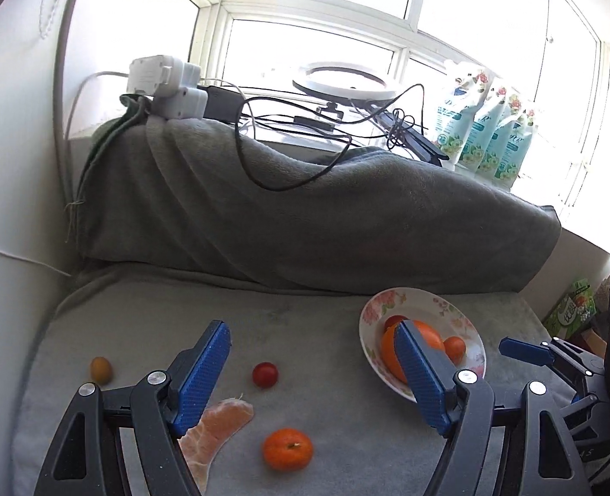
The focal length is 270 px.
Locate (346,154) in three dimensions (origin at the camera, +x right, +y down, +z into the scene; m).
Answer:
(0.043, -0.099, 0.265)

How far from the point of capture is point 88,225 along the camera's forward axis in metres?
0.24

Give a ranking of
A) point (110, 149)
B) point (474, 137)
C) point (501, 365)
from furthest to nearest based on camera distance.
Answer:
point (474, 137) > point (501, 365) > point (110, 149)

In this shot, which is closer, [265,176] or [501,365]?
[265,176]

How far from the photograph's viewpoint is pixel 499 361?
0.952ft

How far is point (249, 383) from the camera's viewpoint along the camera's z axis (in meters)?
0.23

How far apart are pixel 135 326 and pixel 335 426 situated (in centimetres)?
23.9

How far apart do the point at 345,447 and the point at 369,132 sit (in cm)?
43.8

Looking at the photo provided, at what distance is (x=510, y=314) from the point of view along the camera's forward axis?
38.2 cm

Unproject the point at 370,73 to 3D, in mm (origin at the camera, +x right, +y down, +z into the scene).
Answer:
(163, -450, 561)

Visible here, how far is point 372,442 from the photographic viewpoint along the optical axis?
0.20 metres

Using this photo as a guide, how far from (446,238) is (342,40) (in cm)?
90.6

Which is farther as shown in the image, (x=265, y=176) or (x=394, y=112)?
(x=394, y=112)

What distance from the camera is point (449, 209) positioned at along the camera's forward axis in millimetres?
300

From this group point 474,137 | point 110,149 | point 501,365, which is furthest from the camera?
point 474,137

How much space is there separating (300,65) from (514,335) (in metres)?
0.74

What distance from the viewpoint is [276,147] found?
256 millimetres

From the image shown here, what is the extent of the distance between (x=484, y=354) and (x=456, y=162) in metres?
0.36

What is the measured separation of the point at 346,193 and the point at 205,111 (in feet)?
0.62

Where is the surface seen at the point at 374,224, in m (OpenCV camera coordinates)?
(0.077, -0.026, 0.287)

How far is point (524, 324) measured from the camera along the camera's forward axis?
1.186 ft

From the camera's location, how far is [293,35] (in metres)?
0.76

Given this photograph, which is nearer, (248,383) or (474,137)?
(248,383)
